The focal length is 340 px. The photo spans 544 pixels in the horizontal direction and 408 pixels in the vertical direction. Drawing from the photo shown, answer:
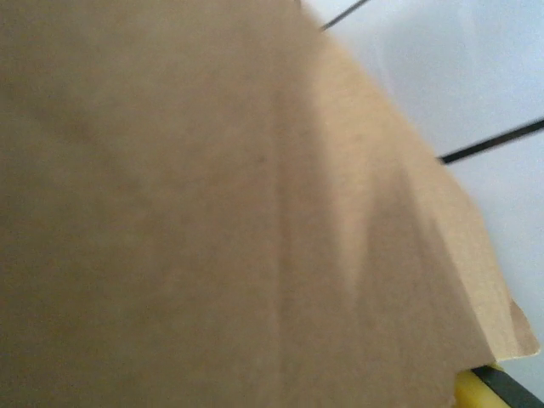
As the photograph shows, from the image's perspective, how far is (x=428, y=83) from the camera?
13.0 cm

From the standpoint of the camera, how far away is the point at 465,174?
112mm

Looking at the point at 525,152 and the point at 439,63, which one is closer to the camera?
the point at 525,152

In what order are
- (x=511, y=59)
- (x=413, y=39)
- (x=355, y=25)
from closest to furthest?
(x=511, y=59)
(x=413, y=39)
(x=355, y=25)

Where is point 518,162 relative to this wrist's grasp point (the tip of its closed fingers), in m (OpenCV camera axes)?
(0.074, -0.048, 0.009)

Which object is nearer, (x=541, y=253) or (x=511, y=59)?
(x=541, y=253)

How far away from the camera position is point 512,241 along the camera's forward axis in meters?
0.10

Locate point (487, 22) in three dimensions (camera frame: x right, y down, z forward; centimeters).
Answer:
(7.9, -6.8, 12.2)

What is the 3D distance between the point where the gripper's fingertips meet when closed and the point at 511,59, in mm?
118

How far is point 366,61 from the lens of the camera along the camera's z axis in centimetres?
15.4

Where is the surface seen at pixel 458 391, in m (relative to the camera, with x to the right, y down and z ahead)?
(0.032, 0.031, 0.056)

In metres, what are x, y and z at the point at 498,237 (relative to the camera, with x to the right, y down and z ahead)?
(0.068, 0.009, 0.100)

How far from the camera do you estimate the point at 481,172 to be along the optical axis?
0.356 ft

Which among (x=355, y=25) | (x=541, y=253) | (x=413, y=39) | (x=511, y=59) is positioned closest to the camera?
(x=541, y=253)

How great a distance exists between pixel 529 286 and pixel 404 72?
93 mm

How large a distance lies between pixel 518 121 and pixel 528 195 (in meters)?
0.03

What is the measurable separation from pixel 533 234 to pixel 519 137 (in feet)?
0.10

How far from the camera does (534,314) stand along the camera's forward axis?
9.0 centimetres

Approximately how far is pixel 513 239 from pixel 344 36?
124 mm

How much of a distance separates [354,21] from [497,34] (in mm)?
69

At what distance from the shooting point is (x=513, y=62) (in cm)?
11.2

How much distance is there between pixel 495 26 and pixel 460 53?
0.52 inches

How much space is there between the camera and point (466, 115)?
0.385 ft

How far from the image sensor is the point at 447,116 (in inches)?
4.79

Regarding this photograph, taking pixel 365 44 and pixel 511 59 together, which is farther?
pixel 365 44
